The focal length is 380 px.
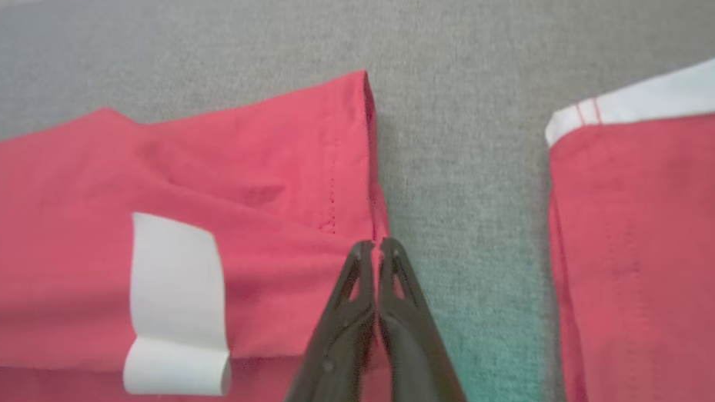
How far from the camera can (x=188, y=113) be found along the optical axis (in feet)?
0.60

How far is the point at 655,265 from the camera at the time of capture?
0.310ft

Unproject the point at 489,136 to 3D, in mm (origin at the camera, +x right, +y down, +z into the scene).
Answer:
(51, -25, 146)

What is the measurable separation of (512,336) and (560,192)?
0.155 feet

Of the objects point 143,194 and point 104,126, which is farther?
point 104,126

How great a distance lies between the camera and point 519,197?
0.13 m

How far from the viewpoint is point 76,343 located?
111mm

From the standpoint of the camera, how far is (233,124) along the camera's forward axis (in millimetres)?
149

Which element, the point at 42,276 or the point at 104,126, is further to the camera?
the point at 104,126

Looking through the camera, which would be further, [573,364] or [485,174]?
[485,174]

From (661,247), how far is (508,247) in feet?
0.14

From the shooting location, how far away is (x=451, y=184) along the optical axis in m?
0.14

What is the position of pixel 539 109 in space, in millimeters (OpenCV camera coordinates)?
(72, -36, 148)

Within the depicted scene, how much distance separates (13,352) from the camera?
114mm

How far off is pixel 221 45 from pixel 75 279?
0.457 ft

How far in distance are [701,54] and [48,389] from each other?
282mm

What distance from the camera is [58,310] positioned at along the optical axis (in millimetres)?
112
